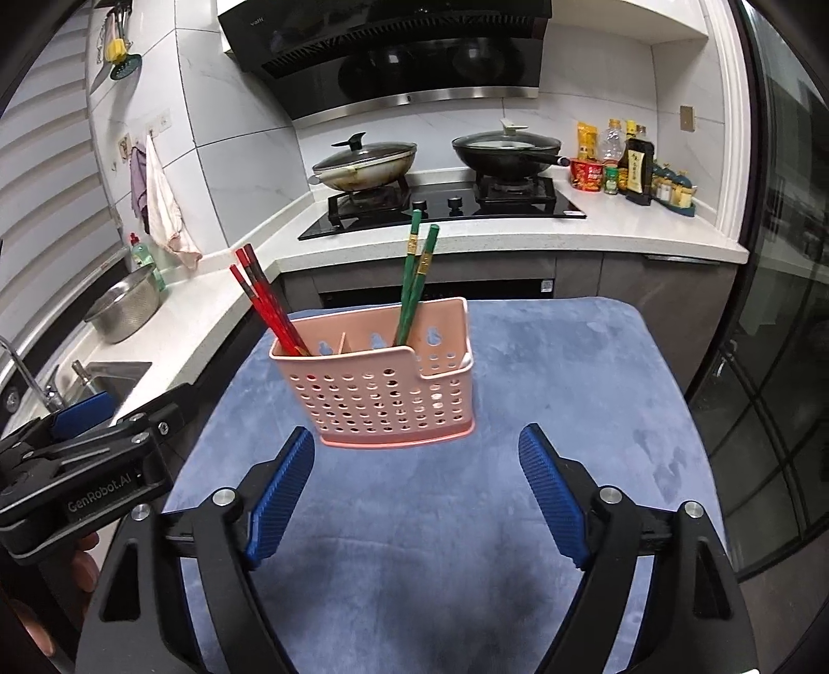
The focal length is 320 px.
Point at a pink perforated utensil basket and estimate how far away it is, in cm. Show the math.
Pixel: (367, 396)
Endpoints: (293, 389), (472, 367)
Span in pixels = √((472 - 293)² + (389 - 367)²) = 180 px
Real span ≈ 17.5 cm
Distance from the camera = focal length · real span / span in pixels = 320 · 17.5 / 180 = 31.1 cm
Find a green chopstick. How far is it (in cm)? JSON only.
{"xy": [418, 284], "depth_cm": 26.7}
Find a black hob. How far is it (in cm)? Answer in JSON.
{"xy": [482, 197], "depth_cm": 81.1}
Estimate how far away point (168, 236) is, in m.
0.608
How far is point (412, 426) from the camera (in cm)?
33.6
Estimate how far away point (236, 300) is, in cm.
58.6
